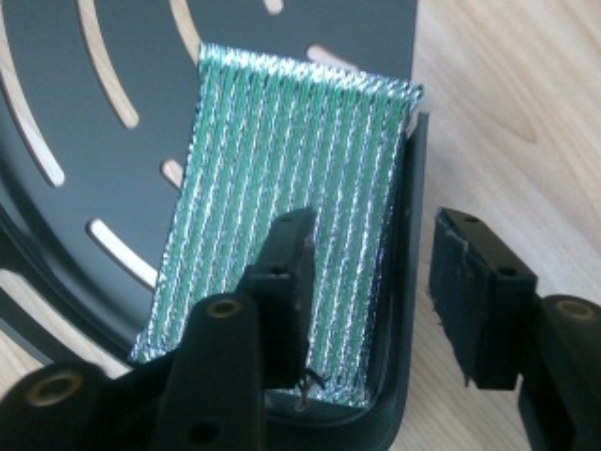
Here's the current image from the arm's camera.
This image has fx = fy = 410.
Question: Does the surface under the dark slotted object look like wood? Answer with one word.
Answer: Yes

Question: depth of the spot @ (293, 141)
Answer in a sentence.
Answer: It's 15.3 centimetres away.

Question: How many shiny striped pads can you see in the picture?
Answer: There is one shiny striped pad.

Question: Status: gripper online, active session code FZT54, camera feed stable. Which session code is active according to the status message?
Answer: The active session code is FZT54.

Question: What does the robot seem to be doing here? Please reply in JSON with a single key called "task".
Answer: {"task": "gripping the edge of a dark slotted tray that has a green and silver scrubbing pad on it, or reaching for the pad"}

